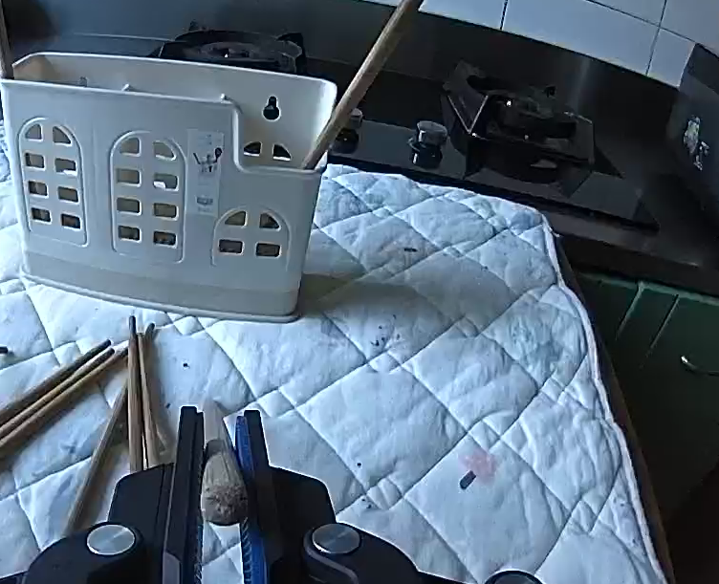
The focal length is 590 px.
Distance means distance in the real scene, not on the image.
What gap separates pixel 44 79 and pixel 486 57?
2.851 feet

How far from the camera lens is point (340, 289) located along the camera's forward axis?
1.375 ft

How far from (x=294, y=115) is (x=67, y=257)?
171 millimetres

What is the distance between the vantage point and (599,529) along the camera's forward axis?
0.970ft

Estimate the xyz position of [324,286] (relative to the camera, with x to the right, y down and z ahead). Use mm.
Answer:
(-25, -4, 417)

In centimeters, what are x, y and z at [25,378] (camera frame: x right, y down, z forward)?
(-18.3, 5.0, 28.7)

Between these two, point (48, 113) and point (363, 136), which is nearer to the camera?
point (48, 113)

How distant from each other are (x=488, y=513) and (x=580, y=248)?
43.2 centimetres

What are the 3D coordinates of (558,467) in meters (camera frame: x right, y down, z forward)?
(0.122, 0.101, 0.324)

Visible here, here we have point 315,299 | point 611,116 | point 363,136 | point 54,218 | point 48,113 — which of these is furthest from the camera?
point 611,116

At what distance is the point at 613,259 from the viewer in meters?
0.654

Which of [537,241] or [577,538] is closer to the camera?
[577,538]

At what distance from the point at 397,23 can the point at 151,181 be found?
0.163m

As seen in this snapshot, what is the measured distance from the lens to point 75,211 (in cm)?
32.3

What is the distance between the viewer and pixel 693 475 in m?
0.901

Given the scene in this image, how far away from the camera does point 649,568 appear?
27.6 cm

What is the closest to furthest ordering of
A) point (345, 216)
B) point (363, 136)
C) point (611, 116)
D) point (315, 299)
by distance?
1. point (315, 299)
2. point (345, 216)
3. point (363, 136)
4. point (611, 116)

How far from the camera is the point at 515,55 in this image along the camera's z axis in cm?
101.0

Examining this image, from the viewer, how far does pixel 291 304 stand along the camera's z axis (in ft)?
1.234

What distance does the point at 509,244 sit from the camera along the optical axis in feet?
1.701

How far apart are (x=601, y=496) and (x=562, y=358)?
11.5 centimetres

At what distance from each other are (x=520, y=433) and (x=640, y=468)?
0.316ft

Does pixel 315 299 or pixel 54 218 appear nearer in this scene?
pixel 54 218
